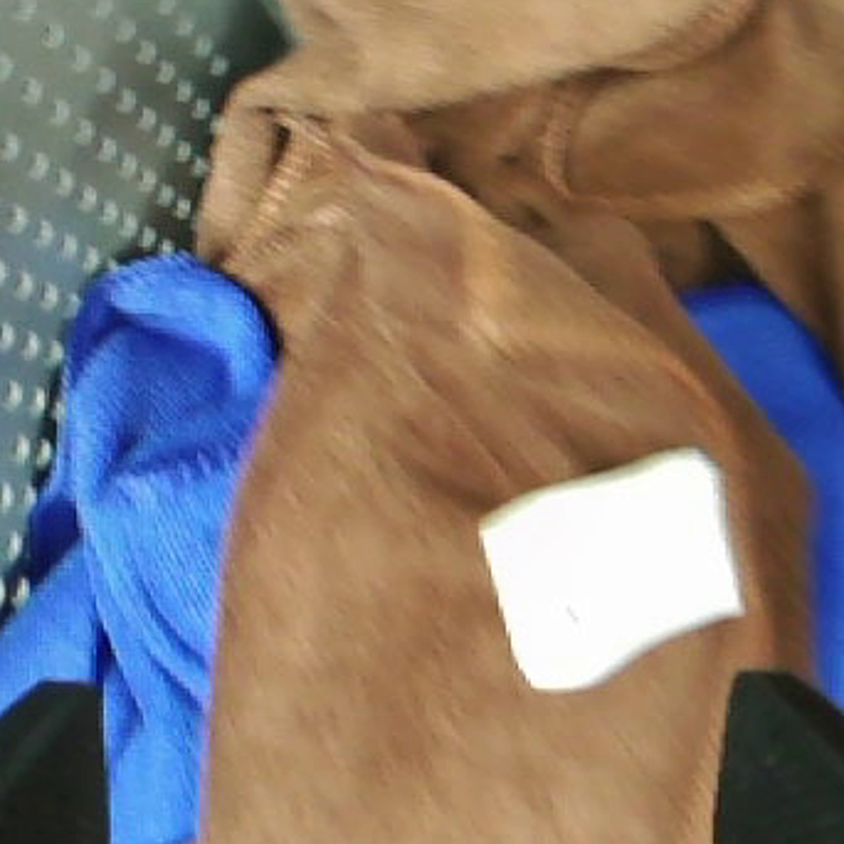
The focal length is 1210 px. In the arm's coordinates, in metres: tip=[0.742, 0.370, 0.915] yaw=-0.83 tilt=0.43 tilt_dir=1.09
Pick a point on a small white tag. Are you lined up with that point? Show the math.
Small white tag: pixel (613, 561)
Where the gripper would land: (464, 670)
Gap right in the image: about 0.023 m
Gap up in the image: about 0.017 m
Image right, in the arm's axes = (cos(yaw), sin(yaw)) = (cos(-0.83), sin(-0.83)) = (0.675, -0.738)
Image up, in the arm's axes = (-sin(yaw), cos(yaw)) = (0.738, 0.675)
Move = gap right * image right + gap up * image up = 0.023 * (0.675, -0.738) + 0.017 * (0.738, 0.675) = (0.028, -0.005) m
Target = tip + move = (0.742, 0.370) + (0.028, -0.005) = (0.770, 0.365) m
Length of the move = sqrt(0.028^2 + (-0.005)^2) = 0.028 m
Lined up (within 0.02 m)? 0.028 >= 0.02, so no
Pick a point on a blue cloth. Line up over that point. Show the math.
Blue cloth: pixel (173, 349)
Where the gripper would land: (464, 670)
Gap right in the image: about -0.065 m
Gap up in the image: about 0.055 m
Image right, in the arm's axes = (cos(yaw), sin(yaw)) = (cos(-0.83), sin(-0.83)) = (0.675, -0.738)
Image up, in the arm's axes = (-sin(yaw), cos(yaw)) = (0.738, 0.675)
Move = gap right * image right + gap up * image up = -0.065 * (0.675, -0.738) + 0.055 * (0.738, 0.675) = (-0.003, 0.085) m
Target = tip + move = (0.742, 0.370) + (-0.003, 0.085) = (0.739, 0.455) m
Length of the move = sqrt((-0.003)^2 + 0.085^2) = 0.085 m
Already lined up (within 0.02 m)? 0.085 >= 0.02, so no
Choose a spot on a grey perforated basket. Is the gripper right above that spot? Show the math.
Grey perforated basket: pixel (20, 67)
Where the gripper would land: (464, 670)
Gap right in the image: about -0.075 m
Gap up in the image: about 0.096 m
Image right, in the arm's axes = (cos(yaw), sin(yaw)) = (cos(-0.83), sin(-0.83)) = (0.675, -0.738)
Image up, in the arm's axes = (-sin(yaw), cos(yaw)) = (0.738, 0.675)
Move = gap right * image right + gap up * image up = -0.075 * (0.675, -0.738) + 0.096 * (0.738, 0.675) = (0.020, 0.120) m
Target = tip + move = (0.742, 0.370) + (0.020, 0.120) = (0.762, 0.490) m
Length of the move = sqrt(0.020^2 + 0.120^2) = 0.122 m
Lined up (within 0.02 m)? 0.122 >= 0.02, so no
